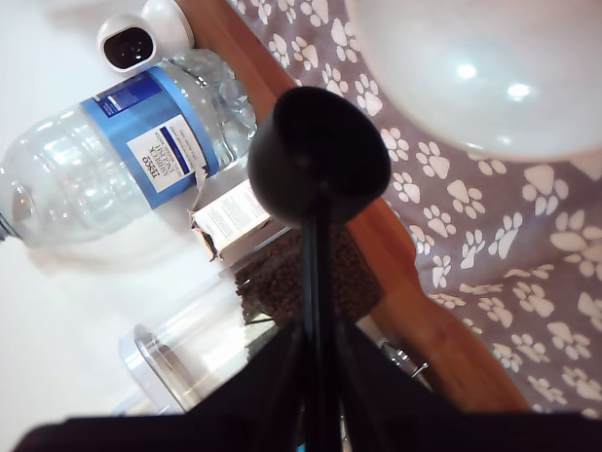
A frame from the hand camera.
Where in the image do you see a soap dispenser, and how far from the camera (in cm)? no soap dispenser visible
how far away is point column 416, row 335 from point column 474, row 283 24.5 cm
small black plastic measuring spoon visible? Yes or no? yes
